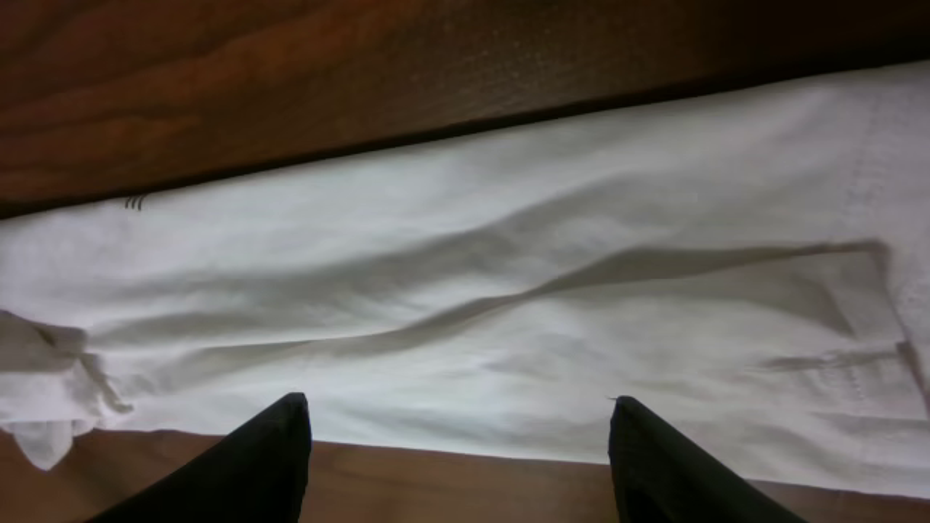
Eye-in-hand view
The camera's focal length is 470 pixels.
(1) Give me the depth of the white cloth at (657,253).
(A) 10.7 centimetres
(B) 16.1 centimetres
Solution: (B)
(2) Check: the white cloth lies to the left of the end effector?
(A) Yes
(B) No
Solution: (B)
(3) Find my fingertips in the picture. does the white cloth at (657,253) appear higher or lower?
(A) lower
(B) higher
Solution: (B)
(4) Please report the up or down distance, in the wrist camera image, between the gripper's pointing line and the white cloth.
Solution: Up: 0.6 centimetres.
